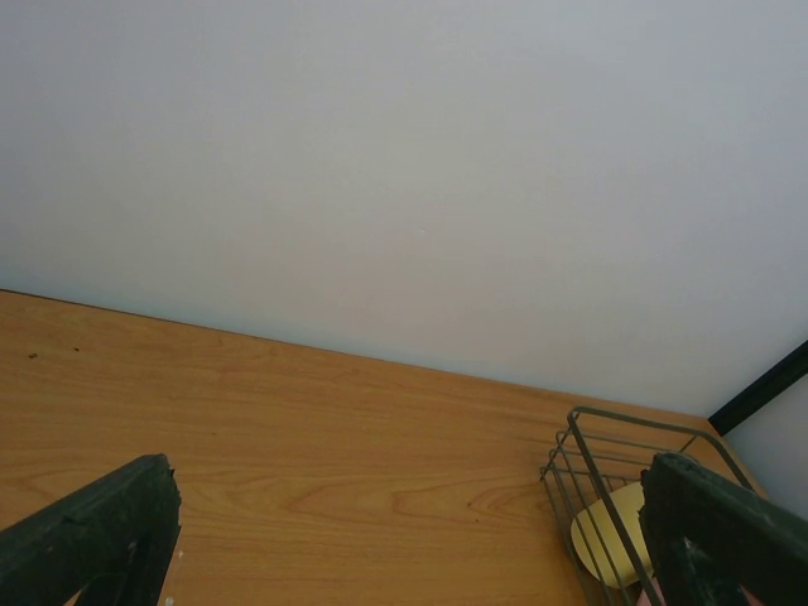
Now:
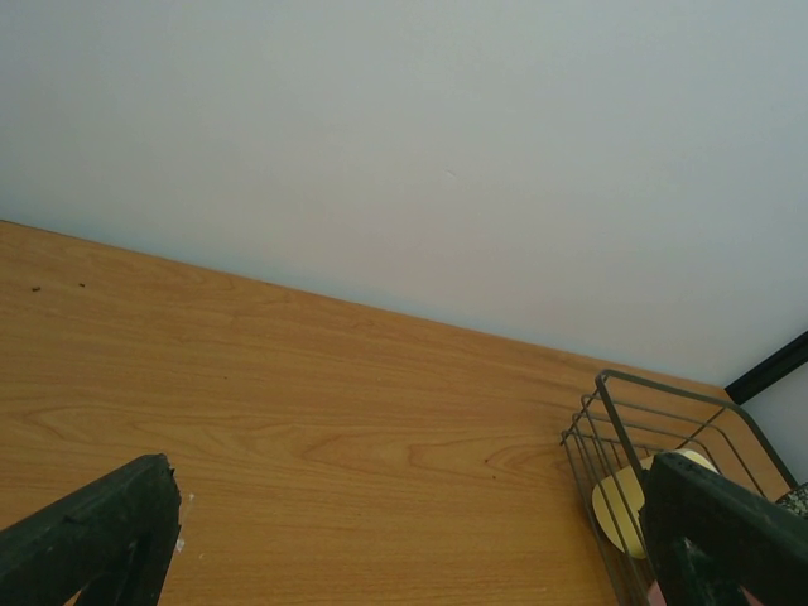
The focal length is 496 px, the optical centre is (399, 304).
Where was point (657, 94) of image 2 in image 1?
[611, 152]
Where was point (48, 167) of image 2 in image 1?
[45, 239]
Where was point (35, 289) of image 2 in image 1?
[32, 356]
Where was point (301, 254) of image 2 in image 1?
[286, 309]
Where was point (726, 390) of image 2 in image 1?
[709, 420]
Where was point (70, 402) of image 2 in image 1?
[64, 465]
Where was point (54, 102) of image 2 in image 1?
[52, 183]
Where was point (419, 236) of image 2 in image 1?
[398, 288]
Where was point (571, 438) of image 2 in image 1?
[550, 475]
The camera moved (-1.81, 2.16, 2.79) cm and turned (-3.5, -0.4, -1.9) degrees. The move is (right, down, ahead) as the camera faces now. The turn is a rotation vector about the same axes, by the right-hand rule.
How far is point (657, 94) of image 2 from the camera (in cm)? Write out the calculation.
Match in image 1: (611, 152)
Lens distortion: small
With the camera's turn undone = (611, 152) rotated by (3.5, 0.4, 1.9) degrees = (625, 125)
Parallax in x = 625 - 657 = -32 px
Pixels from centre = 625 - 399 = 226 px
Depth = (focal length × move right - pixels from centre × move ahead) / parallax = (496 × (-1.81) - 226 × 2.79) / (-32) = (-897.76 - 630.54) / (-32) = -1528.3 / (-32) = 47.8 cm
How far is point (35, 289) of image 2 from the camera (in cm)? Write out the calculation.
Match in image 1: (32, 356)
Lens distortion: small
With the camera's turn undone = (32, 356) rotated by (3.5, 0.4, 1.9) degrees = (38, 313)
Parallax in y = 313 - 289 = 24 px
Pixels from centre = 313 - 304 = 9 px
Depth = (focal length × move down - pixels from centre × move ahead) / parallax = (496 × 2.16 - 9 × 2.79) / 24 = (1071.36 - 25.11) / 24 = 1046.25 / 24 = 43.6 cm
